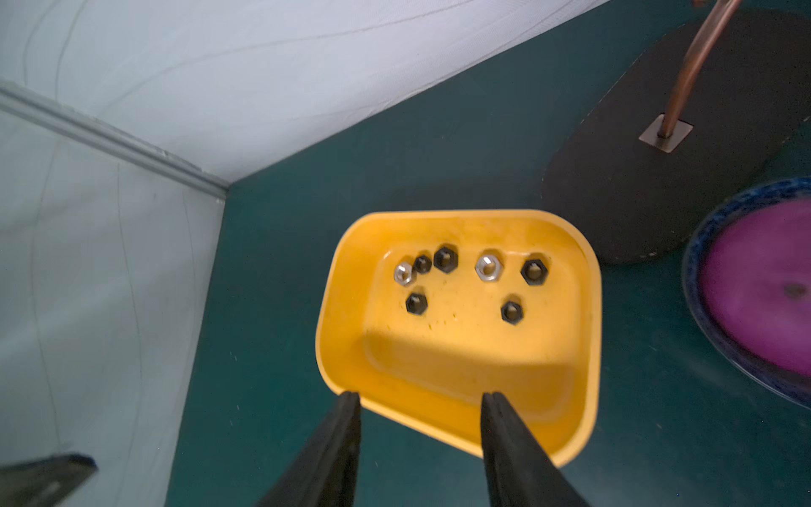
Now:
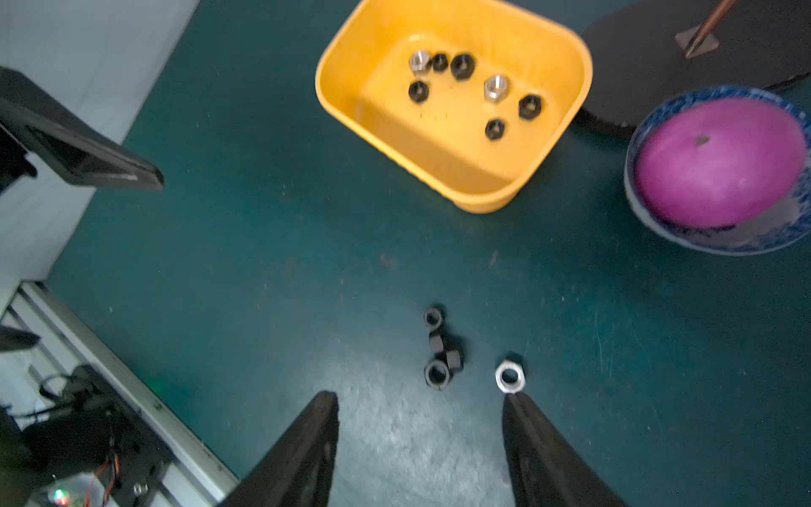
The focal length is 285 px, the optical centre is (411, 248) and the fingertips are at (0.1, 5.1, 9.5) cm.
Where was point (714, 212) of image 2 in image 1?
out of view
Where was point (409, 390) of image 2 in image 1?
out of view
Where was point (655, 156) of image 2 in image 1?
[736, 311]
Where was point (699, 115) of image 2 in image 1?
[756, 246]
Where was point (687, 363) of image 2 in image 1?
out of view
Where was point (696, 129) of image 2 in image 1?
[770, 271]
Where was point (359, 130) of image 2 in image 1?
[378, 409]
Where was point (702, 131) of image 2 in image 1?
[783, 276]
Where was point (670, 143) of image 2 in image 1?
[745, 294]
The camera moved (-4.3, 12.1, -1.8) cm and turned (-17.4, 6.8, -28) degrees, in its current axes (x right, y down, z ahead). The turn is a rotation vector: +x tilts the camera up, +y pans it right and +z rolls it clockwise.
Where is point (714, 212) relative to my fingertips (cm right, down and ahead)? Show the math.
Match in image 1: out of view, so can't triangulate
Estimated depth ≈ 19.1 cm
Right of the camera = (x − centre x) × depth / focal length = (714 − 411) × 19.1 / 285 = 20.3 cm
Down from the camera = (y − centre y) × depth / focal length = (212 − 248) × 19.1 / 285 = -2.4 cm
From the fingertips = (right, down, depth) − fingertips = (20.3, -2.4, 19.1) − (0.1, 5.1, 9.5) = (20.2, -7.5, 9.6) cm
Between the fingers? no
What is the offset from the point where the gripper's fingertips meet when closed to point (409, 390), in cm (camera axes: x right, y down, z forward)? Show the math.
Match in image 1: out of view, so can't triangulate
Estimated depth ≈ 27.4 cm
Right of the camera ≈ -0.2 cm
Down from the camera ≈ 12.7 cm
From the fingertips = (right, down, depth) − fingertips = (-0.2, 12.7, 27.4) − (0.1, 5.1, 9.5) = (-0.3, 7.6, 17.9) cm
Between the fingers? no
